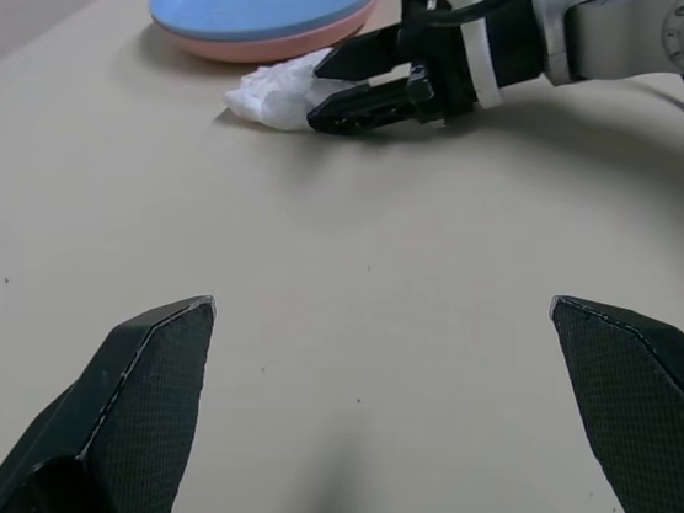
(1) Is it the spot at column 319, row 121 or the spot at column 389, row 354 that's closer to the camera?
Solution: spot at column 389, row 354
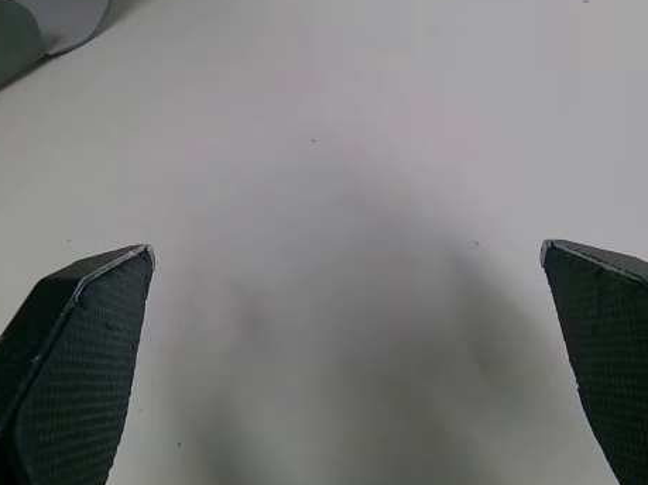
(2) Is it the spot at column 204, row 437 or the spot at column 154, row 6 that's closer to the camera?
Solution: spot at column 204, row 437
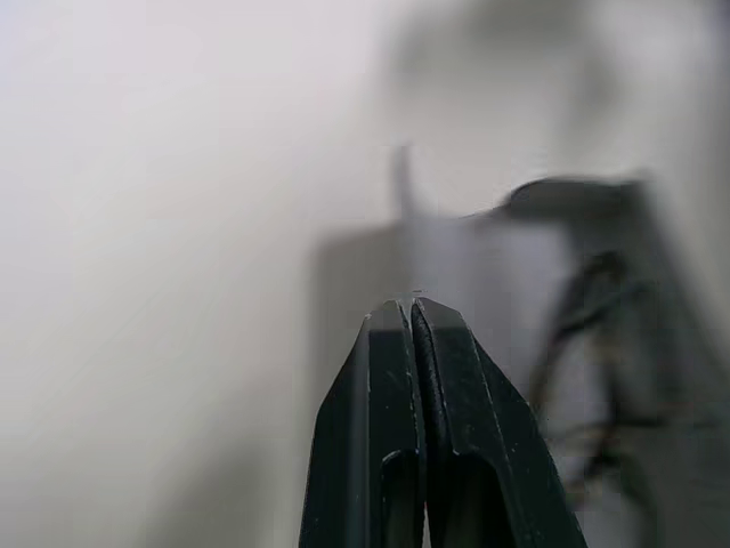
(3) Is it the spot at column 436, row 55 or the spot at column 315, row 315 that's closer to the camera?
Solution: spot at column 315, row 315
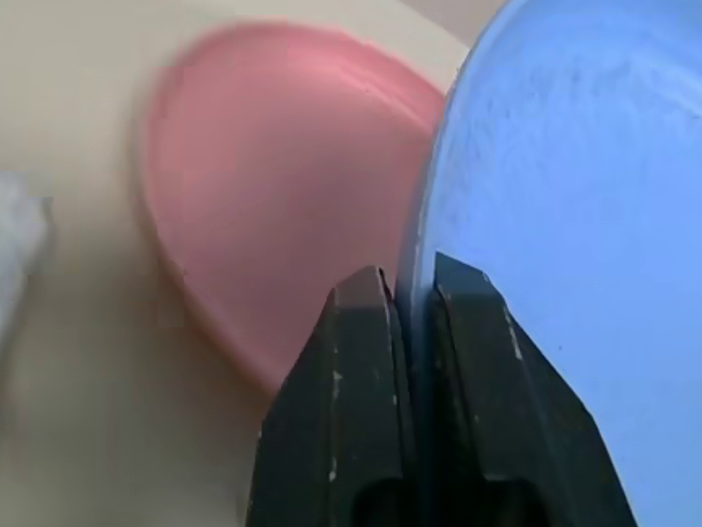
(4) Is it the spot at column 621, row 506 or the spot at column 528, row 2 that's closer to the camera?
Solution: spot at column 621, row 506
